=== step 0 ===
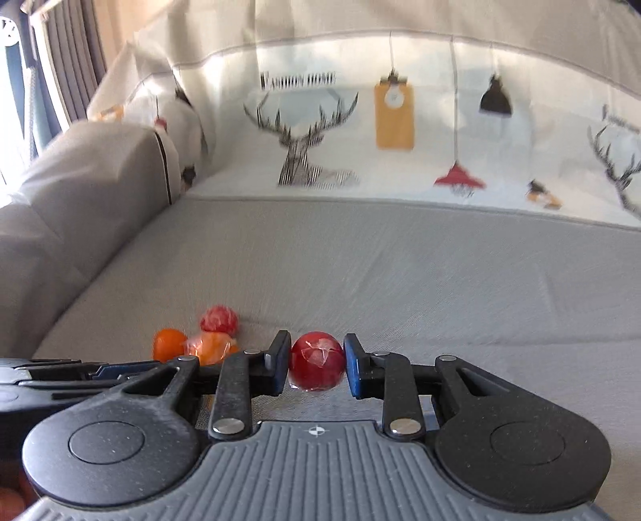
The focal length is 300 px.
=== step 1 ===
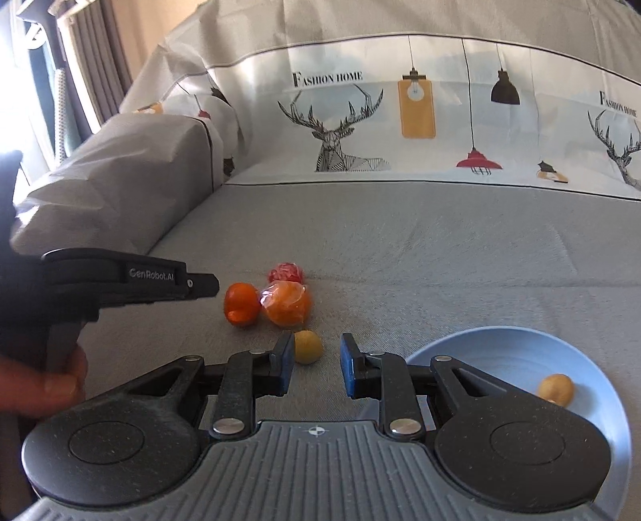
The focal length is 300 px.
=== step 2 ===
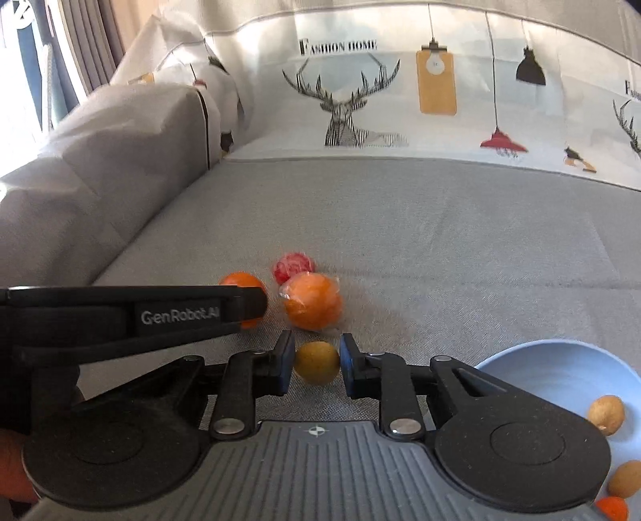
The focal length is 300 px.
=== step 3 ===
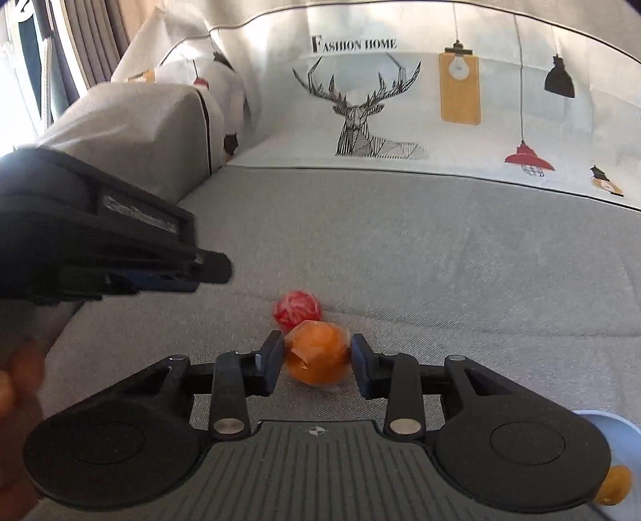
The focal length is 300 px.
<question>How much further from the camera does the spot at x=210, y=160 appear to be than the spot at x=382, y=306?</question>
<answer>15.7 cm</answer>
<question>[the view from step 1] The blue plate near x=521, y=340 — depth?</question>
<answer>17.6 cm</answer>
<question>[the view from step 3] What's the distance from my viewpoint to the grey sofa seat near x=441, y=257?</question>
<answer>23.6 cm</answer>
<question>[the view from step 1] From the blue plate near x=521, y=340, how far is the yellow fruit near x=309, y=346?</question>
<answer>15.8 cm</answer>
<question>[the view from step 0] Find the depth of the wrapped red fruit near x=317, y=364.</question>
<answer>12.0 cm</answer>
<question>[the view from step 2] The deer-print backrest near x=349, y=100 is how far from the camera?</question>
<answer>42.9 cm</answer>
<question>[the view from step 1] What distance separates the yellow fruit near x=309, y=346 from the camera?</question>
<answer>21.6 cm</answer>
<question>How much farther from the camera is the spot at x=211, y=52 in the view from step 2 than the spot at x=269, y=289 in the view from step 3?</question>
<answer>17.1 cm</answer>
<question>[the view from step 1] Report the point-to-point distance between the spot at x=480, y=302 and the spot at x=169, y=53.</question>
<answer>72.9 cm</answer>
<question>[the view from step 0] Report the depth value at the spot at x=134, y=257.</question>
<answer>33.4 cm</answer>
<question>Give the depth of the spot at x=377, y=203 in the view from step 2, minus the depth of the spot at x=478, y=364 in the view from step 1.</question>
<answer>11.6 cm</answer>
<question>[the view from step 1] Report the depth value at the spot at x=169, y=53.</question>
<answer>47.3 cm</answer>
